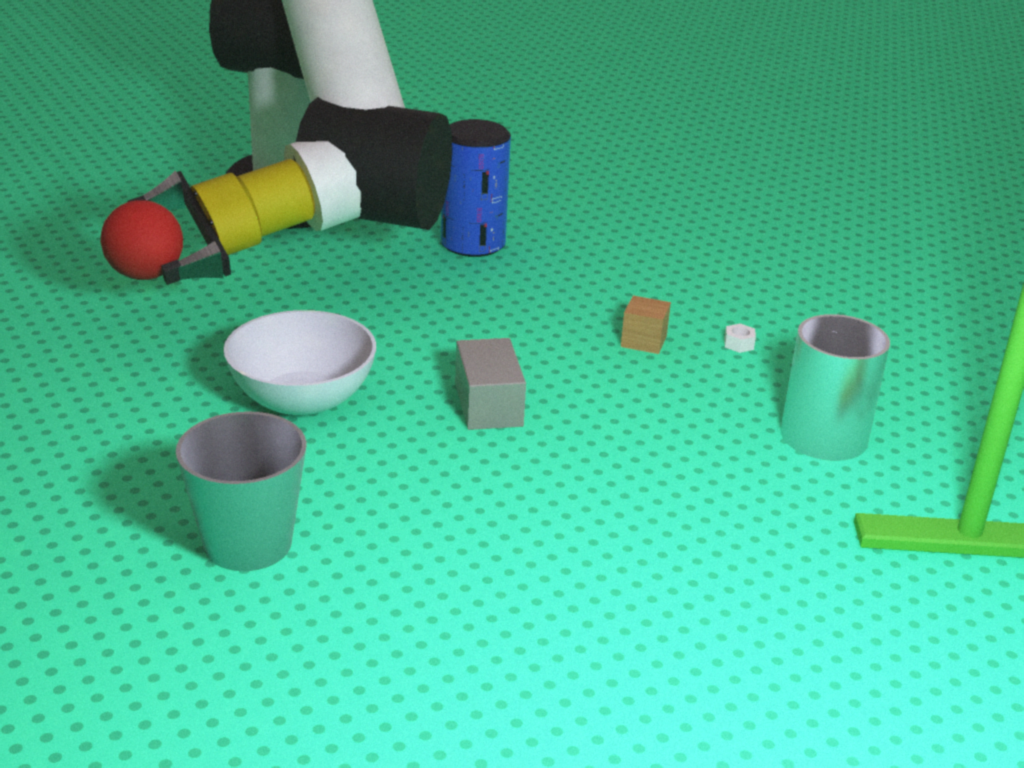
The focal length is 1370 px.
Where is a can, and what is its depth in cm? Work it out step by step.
Location: (477, 189)
Edge pixels: (471, 256), (479, 119)
Span in the image = √((479 - 471)² + (256 - 119)²) = 137 px
True span ≈ 13.3 cm
Depth = focal length · true span / span in the image = 1370 · 13.3 / 137 = 133.0 cm
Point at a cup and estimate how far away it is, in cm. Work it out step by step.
Location: (248, 508)
Edge pixels: (241, 412), (241, 570)
Span in the image = 570 - 412 = 158 px
True span ≈ 10.9 cm
Depth = focal length · true span / span in the image = 1370 · 10.9 / 158 = 94.5 cm
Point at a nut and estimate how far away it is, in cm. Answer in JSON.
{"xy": [739, 338], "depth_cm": 121.9}
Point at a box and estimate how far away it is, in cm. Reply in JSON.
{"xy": [490, 383], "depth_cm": 108.0}
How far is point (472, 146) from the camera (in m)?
1.299
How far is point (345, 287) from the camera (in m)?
1.297
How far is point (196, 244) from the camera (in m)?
1.360
